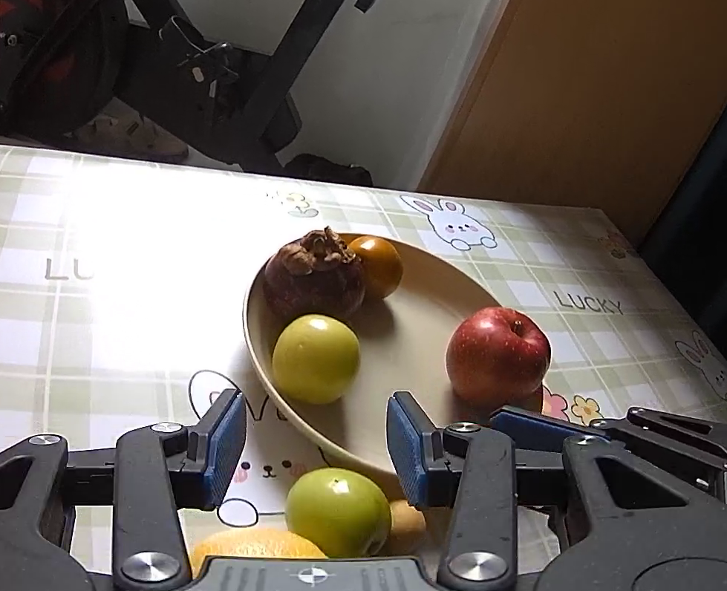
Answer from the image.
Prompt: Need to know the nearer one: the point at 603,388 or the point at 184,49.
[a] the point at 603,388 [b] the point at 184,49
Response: [a]

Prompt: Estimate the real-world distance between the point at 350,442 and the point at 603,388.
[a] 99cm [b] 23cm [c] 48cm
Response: [b]

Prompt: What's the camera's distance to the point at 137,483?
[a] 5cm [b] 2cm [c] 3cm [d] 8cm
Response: [d]

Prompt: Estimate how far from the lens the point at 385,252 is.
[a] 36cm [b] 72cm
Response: [a]

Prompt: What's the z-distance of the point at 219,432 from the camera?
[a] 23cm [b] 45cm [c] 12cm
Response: [c]

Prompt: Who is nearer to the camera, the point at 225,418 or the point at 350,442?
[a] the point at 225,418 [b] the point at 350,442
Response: [a]

